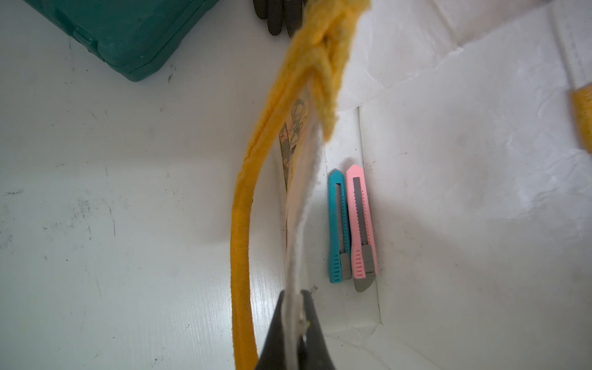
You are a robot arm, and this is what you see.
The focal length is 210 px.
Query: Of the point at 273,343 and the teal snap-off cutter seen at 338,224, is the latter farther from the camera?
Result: yep
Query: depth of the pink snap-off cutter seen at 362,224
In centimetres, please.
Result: Close to 28.8 centimetres.
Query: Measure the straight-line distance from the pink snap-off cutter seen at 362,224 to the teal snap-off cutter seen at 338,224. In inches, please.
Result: Just about 1.4 inches.
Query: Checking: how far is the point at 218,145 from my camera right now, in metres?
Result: Roughly 0.253 metres from the viewpoint.
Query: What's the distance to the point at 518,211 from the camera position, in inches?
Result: It's 6.6 inches away.
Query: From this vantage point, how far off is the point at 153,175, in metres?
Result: 0.234 metres or so.
